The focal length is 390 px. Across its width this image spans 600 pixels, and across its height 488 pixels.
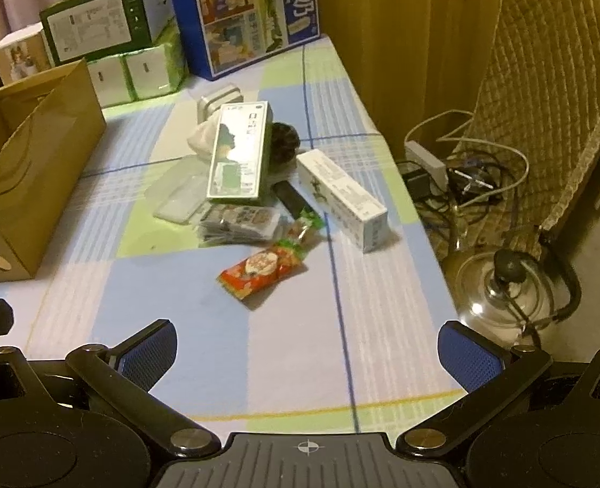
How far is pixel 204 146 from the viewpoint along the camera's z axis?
46.9 cm

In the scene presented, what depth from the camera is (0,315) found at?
0.561 ft

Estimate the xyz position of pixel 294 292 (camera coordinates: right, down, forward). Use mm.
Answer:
(-5, 41, 338)

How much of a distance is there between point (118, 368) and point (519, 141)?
880 millimetres

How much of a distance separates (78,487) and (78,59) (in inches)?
29.33

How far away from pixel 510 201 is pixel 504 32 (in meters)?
0.39

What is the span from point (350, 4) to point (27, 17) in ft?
4.90

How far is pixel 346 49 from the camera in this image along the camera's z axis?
0.85 metres

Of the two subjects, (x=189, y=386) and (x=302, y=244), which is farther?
(x=302, y=244)

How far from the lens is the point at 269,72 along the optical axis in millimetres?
674

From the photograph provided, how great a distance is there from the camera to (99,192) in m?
0.48

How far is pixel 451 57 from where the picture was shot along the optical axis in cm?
88.9

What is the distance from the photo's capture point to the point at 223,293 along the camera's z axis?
34.5cm

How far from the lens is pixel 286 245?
364mm

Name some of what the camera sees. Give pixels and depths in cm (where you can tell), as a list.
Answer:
- green-and-white carton [238, 155]: 40.8 cm
- red candy packet [262, 271]: 33.6 cm
- kettle [506, 291]: 47.4 cm
- smaller green-ended sweet [304, 227]: 37.4 cm
- long white carton [342, 192]: 36.5 cm
- clear plastic tray [183, 195]

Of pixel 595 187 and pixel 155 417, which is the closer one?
pixel 155 417

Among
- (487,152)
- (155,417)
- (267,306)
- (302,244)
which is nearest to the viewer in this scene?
(155,417)

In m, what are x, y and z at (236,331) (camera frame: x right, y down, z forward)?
(-0.052, 0.070, 0.316)
